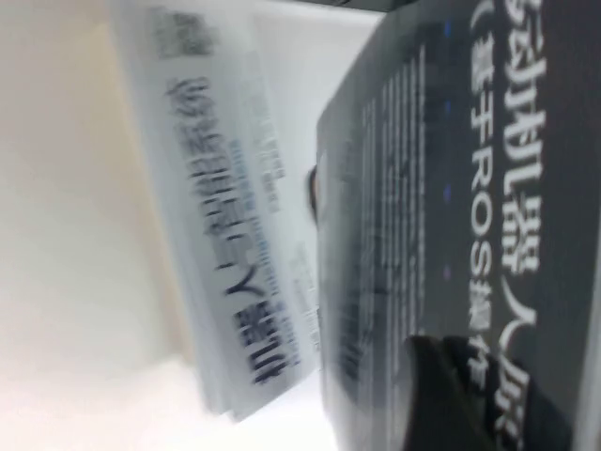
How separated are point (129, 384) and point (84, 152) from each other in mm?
126

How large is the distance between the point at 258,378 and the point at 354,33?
0.889 ft

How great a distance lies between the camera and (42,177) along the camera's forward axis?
29.3 centimetres

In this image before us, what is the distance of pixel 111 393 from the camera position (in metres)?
0.299

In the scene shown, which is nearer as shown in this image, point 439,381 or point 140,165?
point 439,381

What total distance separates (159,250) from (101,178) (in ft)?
0.166

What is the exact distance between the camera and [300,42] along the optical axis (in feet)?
1.283

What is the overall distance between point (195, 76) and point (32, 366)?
6.98 inches

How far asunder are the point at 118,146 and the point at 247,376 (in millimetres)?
146

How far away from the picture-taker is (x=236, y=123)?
1.128 feet

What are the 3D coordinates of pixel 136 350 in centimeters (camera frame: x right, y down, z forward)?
(-8.7, 6.4, 31.0)

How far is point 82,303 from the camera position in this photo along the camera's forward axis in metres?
0.295

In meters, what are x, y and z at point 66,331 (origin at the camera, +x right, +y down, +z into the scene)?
(-0.116, 0.050, 0.288)

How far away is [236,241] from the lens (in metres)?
0.329

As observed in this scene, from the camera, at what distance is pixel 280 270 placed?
347mm

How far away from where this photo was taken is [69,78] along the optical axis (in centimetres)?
30.5

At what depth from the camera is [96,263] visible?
303 millimetres

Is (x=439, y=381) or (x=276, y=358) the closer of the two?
(x=439, y=381)

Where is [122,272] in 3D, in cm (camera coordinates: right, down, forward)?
(-9.5, 2.1, 31.1)

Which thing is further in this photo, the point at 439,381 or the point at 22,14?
the point at 22,14

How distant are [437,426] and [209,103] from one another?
0.928 feet
